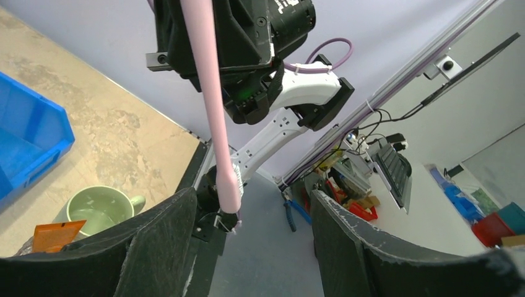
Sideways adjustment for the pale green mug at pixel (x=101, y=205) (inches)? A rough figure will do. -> left 11 inches
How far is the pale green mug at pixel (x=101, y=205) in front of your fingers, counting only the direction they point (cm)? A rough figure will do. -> roughly 15 centimeters
